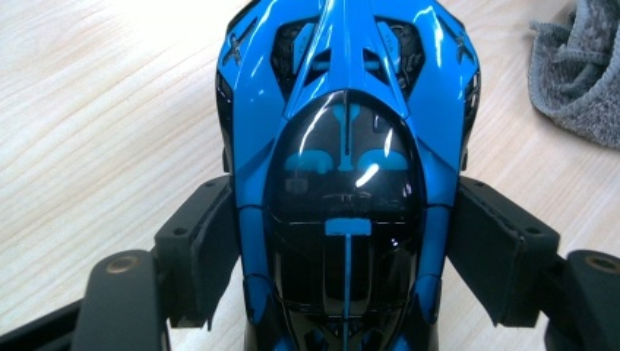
Q1. What's the z-distance of point <277, 179> from the camera?
A1. about 77 millimetres

Q2. Give me the range from the camera to point <439, 104>.
A2. about 76 millimetres

Q3. i need the depth for point <3, 243>
A3. about 147 millimetres

Q4. Guess how far point <274, 117> is from the lens.
A4. about 77 millimetres

Q5. Point <46, 119> — depth?
A5. about 170 millimetres

Q6. What is the depth value of point <139, 234>?
A6. about 151 millimetres

